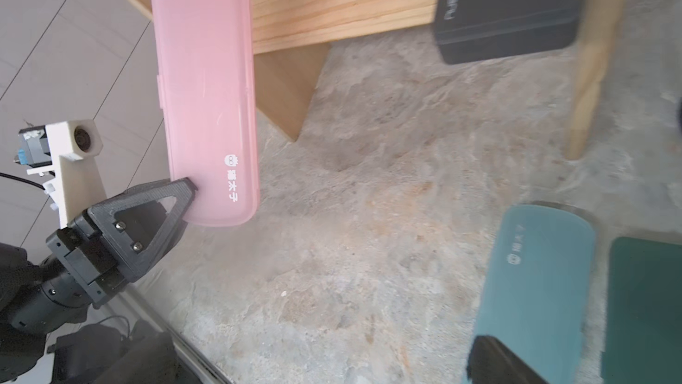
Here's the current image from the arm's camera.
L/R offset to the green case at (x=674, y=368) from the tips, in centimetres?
26.0 right
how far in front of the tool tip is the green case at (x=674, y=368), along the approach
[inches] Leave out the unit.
3.3
